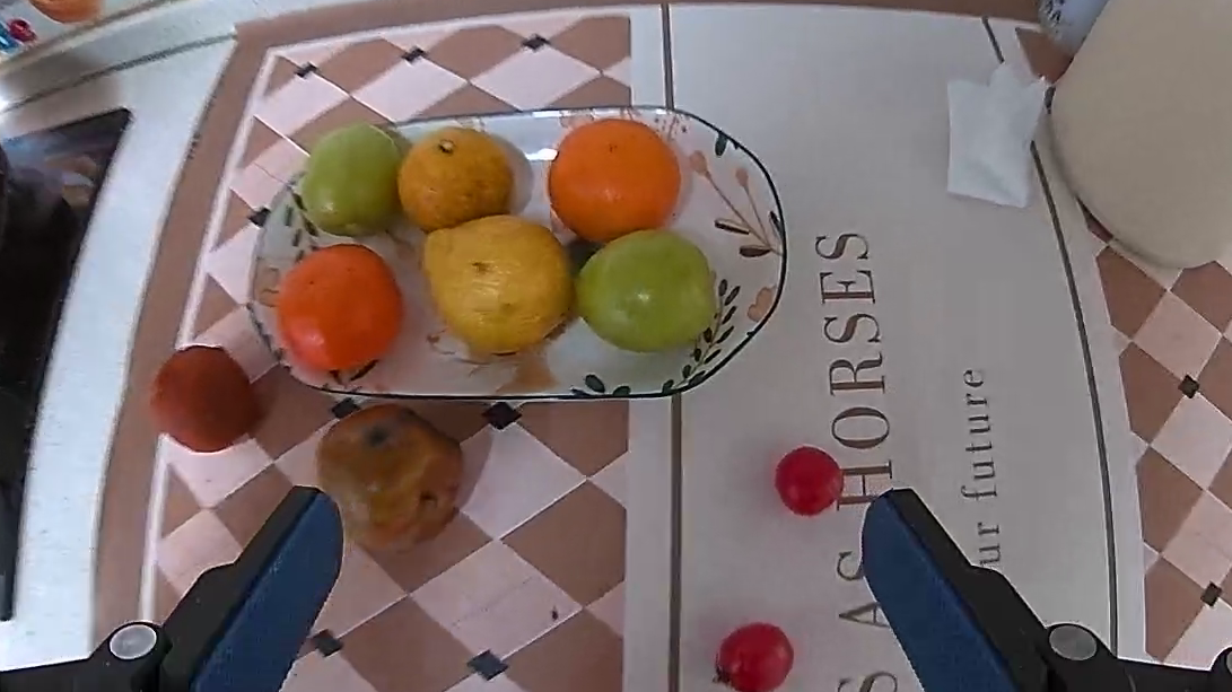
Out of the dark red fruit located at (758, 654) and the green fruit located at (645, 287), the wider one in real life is the green fruit.
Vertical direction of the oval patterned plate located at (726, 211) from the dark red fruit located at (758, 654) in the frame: up
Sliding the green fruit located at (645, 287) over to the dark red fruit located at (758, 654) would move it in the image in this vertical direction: down.
